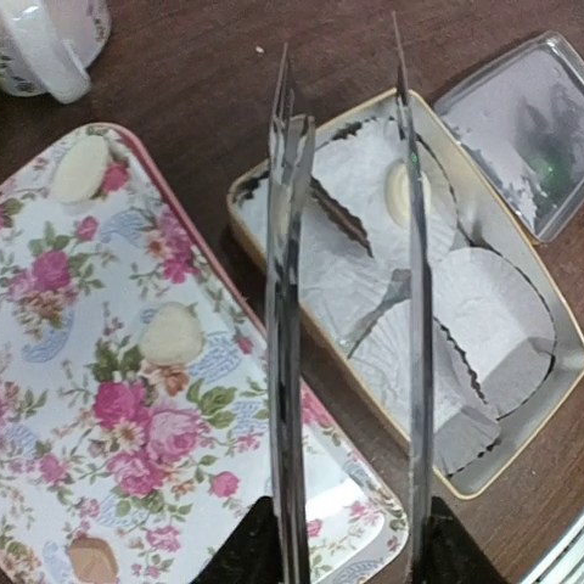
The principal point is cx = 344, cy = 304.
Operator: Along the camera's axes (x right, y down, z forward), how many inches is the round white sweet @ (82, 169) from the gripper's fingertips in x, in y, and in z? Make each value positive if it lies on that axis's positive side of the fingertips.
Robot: (-5.4, -4.9, 3.3)
